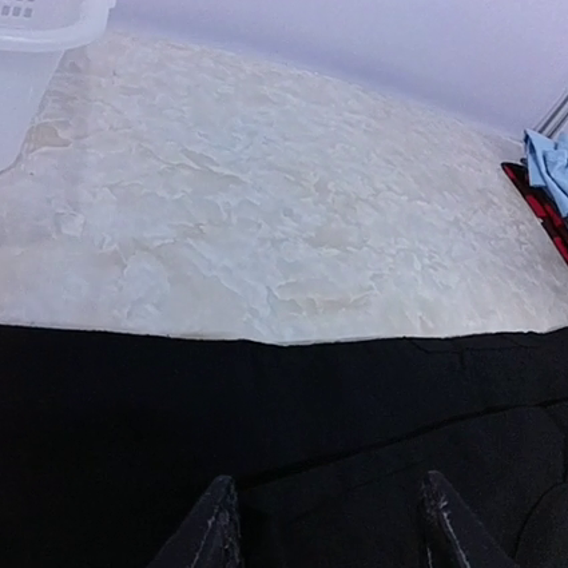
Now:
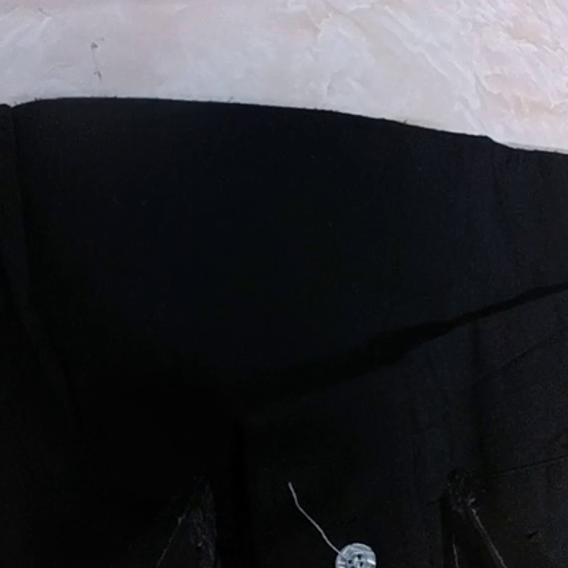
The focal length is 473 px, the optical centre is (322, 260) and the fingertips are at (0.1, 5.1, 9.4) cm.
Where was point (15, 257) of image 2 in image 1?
out of view
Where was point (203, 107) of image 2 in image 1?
[11, 331]
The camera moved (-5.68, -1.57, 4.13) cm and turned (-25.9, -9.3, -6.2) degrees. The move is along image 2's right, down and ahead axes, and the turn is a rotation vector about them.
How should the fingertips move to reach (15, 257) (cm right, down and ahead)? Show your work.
Match in image 1: out of view, so can't triangulate
Depth by eye ≈ 10.0 cm
Right of the camera ≈ -7.6 cm
Down from the camera ≈ -0.1 cm
From the fingertips = (right, down, depth) − fingertips = (-7.6, -0.1, 10.0) − (0.1, 5.1, 9.4) = (-7.7, -5.2, 0.6) cm
Would closing now pinch that exact spot? no
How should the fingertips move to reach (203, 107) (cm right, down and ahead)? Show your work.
Match in image 1: (11, 331)
Lens distortion: too large to triangulate
Depth by eye ≈ 12.7 cm
Right of the camera ≈ -3.4 cm
Down from the camera ≈ -4.3 cm
From the fingertips = (right, down, depth) − fingertips = (-3.4, -4.3, 12.7) − (0.1, 5.1, 9.4) = (-3.5, -9.4, 3.3) cm
Would closing now pinch that exact spot? no
